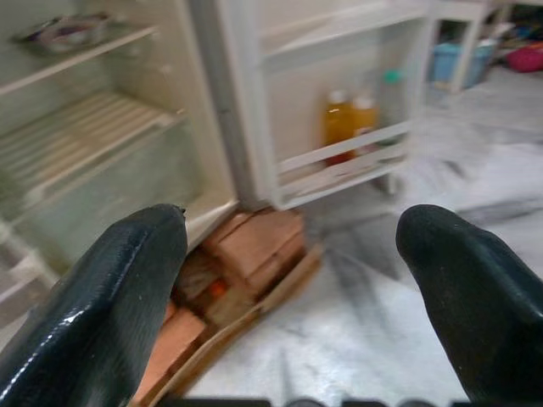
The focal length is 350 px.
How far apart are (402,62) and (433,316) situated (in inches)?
28.45

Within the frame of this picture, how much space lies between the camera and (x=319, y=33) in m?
0.585

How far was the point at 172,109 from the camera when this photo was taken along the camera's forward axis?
746 millimetres

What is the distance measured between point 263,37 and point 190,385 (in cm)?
74.8

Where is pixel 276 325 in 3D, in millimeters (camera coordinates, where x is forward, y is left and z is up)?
(865, -13, -305)

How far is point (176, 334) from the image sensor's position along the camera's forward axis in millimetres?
810

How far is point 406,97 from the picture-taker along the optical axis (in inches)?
28.84

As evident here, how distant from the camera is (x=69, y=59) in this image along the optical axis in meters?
0.545

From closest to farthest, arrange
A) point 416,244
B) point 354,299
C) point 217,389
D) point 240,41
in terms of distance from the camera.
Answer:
point 416,244, point 240,41, point 217,389, point 354,299

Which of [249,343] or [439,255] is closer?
[439,255]

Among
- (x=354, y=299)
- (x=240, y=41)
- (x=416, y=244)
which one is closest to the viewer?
(x=416, y=244)

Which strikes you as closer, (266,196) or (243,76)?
(243,76)

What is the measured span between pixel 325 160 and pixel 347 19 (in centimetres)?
28.0

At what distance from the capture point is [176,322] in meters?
0.833

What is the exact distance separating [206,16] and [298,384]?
2.465 feet

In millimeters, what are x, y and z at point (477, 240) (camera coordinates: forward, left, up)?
(73, -44, -8)

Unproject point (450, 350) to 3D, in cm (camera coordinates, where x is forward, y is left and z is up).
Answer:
(7.8, -4.1, -3.3)

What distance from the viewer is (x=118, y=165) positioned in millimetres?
667

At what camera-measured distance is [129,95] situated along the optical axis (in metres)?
0.805

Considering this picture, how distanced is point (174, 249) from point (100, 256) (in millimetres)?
28

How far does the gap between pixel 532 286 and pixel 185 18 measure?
63.2 centimetres

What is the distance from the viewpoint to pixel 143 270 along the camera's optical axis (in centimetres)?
7.0

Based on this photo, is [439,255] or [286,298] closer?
[439,255]
